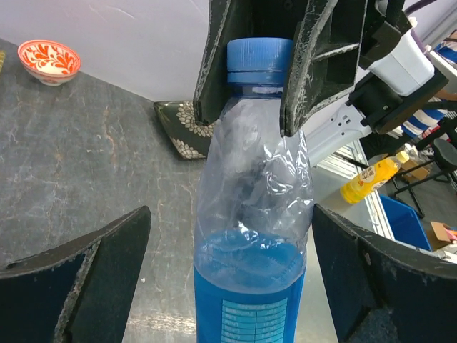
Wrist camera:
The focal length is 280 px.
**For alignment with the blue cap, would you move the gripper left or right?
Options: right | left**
right

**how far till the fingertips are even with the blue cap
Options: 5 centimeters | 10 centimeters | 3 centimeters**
3 centimeters

